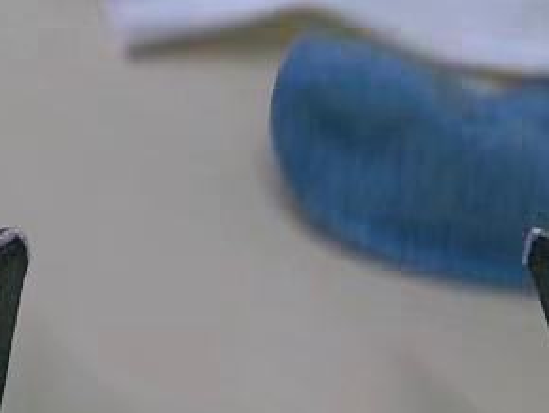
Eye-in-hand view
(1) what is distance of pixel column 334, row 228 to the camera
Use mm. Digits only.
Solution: 171
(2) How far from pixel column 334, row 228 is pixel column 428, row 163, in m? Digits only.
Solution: 0.026
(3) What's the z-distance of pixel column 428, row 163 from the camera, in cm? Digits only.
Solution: 16.3
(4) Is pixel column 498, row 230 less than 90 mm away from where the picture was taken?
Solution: No
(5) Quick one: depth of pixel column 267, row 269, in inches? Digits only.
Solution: 6.4
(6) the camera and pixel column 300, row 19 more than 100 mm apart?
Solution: Yes
